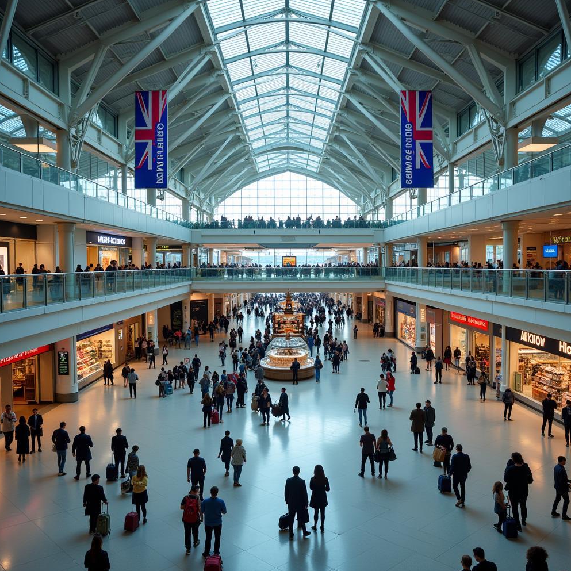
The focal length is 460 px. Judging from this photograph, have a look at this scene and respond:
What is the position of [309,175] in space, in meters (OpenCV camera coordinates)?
(3.01, -13.66, 56.48)

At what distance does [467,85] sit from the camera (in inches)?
685

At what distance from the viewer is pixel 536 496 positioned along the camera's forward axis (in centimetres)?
904

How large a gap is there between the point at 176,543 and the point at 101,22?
1768 centimetres

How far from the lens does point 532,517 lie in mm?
8231

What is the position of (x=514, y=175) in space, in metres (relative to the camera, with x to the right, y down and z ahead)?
(7.42, -3.56, 14.68)

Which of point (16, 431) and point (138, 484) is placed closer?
point (138, 484)

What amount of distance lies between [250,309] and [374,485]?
155 ft

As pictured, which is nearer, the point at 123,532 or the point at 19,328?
the point at 123,532

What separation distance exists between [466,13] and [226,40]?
12.3 m

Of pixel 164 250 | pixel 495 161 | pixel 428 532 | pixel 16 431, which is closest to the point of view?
pixel 428 532

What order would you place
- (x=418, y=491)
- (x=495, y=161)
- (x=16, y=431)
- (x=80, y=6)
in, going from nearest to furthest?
(x=418, y=491), (x=16, y=431), (x=80, y=6), (x=495, y=161)

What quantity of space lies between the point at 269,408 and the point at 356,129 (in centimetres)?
2587

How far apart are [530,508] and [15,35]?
19.6 m

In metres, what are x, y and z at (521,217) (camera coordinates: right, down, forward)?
(7.86, -2.28, 15.07)

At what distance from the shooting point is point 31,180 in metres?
12.6

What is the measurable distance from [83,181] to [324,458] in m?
12.5

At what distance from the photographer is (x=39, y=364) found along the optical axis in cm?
1715

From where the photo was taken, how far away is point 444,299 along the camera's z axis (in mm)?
19903

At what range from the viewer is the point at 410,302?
29946 millimetres

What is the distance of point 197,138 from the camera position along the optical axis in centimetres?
3509

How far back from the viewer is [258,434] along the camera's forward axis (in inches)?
516

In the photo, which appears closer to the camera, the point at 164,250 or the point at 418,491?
the point at 418,491
